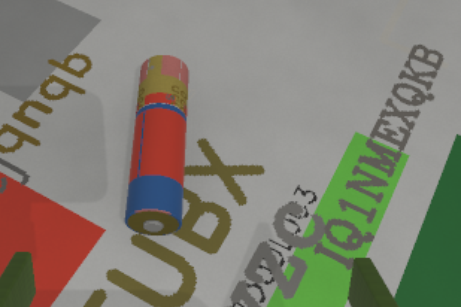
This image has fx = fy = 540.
Q: Before approaching the battery, how far must I move horizontally and vertically to be lined up, in m?
A: Left by 0.011 metres, up by 0.012 metres
Q: My hand camera: how far up or down to the surface at (139, 185) from my aim, in m?
A: Up by 0.003 metres
Q: With 0.1 metres more along my pointing direction, would I still be short of the battery? Return a boolean.
A: False
Q: How far is the surface at (139, 185) beyond where the jaws currently end, along the gripper axis, in m?
A: 0.047 metres
Q: left or right of the gripper, the surface at (139, 185)?
A: Left
